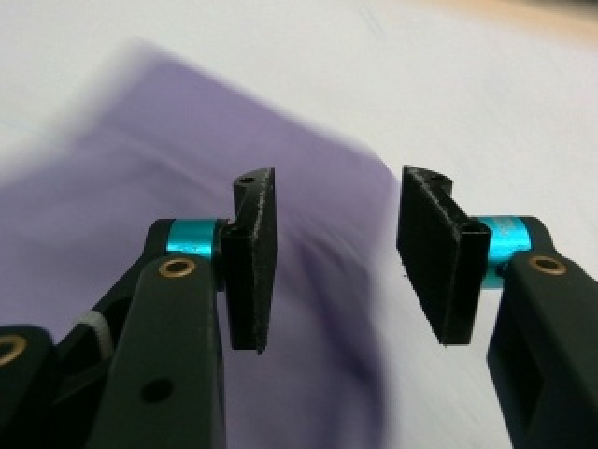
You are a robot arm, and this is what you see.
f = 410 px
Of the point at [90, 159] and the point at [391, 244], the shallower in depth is the point at [391, 244].
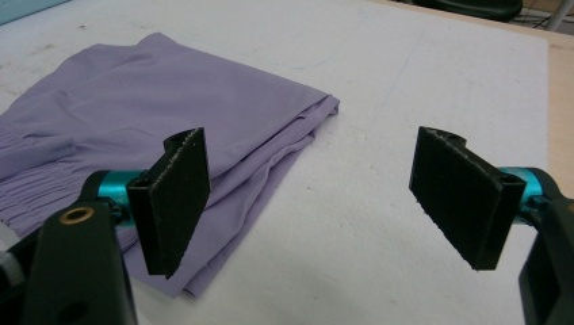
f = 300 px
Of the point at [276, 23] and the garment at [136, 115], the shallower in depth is the garment at [136, 115].
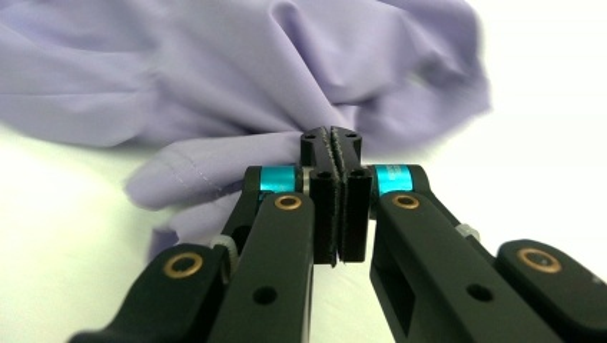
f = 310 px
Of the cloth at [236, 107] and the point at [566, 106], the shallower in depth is the cloth at [236, 107].
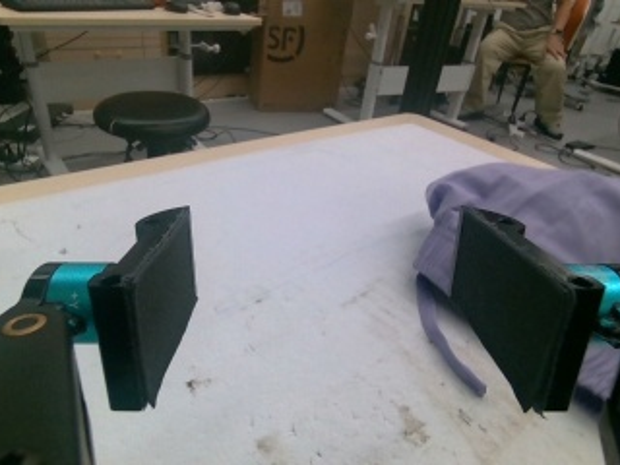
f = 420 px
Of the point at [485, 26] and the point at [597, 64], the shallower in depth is the point at [485, 26].
